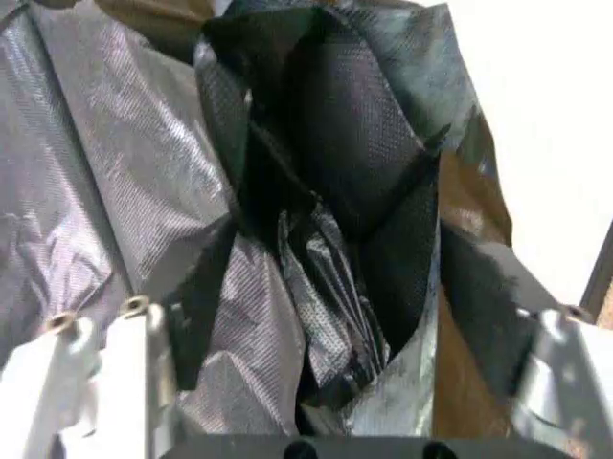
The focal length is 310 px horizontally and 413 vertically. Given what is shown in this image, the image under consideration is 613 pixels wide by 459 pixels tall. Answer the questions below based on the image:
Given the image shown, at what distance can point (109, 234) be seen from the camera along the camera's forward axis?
179 mm

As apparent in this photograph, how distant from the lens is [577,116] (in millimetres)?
559

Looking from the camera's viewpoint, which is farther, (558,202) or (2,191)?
(558,202)

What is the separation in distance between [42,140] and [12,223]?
0.039 meters

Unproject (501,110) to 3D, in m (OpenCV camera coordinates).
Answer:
(0.288, -0.137, 0.452)

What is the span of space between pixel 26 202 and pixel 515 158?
57.2 cm

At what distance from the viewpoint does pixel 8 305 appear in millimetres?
171

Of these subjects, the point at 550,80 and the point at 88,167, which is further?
the point at 550,80

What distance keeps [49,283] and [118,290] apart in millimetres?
39

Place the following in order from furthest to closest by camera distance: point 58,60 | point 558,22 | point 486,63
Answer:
1. point 558,22
2. point 486,63
3. point 58,60

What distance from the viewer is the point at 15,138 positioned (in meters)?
0.171

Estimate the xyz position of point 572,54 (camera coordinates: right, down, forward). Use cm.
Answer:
(47.2, -24.0, 54.4)

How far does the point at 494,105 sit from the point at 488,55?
0.174 ft

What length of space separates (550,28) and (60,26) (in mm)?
663

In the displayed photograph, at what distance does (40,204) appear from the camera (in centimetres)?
17.4

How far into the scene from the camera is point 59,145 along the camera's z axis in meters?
0.175

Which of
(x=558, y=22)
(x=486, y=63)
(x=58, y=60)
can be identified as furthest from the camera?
(x=558, y=22)

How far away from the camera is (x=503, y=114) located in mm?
454

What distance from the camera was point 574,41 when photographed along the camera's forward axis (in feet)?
1.793

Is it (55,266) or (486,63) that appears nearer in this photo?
(55,266)

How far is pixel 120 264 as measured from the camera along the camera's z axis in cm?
17.9

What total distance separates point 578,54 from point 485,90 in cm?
28.3

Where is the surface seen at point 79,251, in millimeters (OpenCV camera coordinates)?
(-131, 7, 177)
